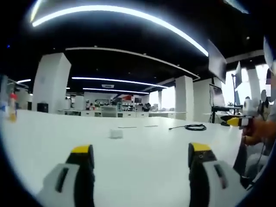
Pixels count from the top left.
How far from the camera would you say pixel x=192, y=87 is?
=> ~4.36 metres.
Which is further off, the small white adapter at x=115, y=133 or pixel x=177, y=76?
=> Pixel x=177, y=76.
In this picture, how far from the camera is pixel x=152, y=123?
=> ~0.77 metres.
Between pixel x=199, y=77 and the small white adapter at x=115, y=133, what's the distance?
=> ~5.45 metres.
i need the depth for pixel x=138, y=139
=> ~0.37 metres.
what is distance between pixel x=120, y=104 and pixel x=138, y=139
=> ~5.81 metres.
